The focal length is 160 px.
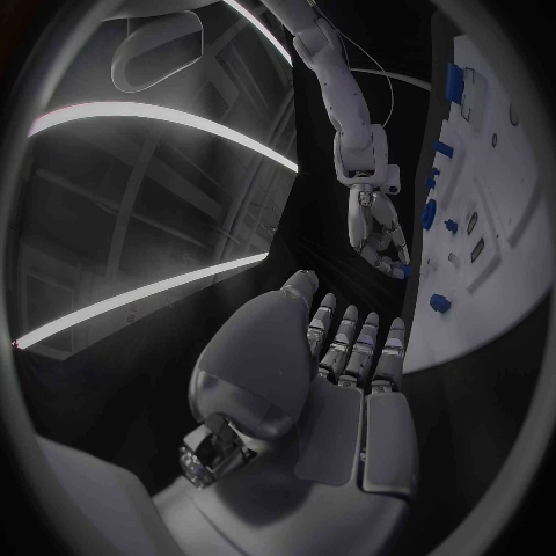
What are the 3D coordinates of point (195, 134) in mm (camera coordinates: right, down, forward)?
(-1133, -1526, 1592)

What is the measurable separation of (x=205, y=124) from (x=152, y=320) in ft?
4.364

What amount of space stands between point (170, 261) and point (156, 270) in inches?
8.98

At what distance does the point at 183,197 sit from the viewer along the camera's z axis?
5.825 ft

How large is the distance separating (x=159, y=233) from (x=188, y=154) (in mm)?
912

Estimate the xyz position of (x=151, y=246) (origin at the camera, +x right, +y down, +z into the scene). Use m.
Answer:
(-1.685, -0.342, 1.646)

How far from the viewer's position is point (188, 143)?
1.577 meters

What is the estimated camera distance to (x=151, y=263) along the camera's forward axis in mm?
1718

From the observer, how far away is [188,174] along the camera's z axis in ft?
5.733

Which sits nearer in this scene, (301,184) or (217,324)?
(217,324)

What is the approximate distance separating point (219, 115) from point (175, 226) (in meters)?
1.391

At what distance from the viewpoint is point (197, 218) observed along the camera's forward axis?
2053 mm

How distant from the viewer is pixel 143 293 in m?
1.082

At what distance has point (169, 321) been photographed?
0.769m

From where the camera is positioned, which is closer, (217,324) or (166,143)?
(217,324)

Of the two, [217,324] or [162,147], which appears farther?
[162,147]

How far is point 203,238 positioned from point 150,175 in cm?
107.3

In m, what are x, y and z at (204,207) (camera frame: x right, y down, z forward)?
(-1.113, -0.830, 2.077)

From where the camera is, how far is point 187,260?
6.979 feet

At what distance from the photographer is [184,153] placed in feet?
5.240

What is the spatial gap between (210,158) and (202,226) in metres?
0.815
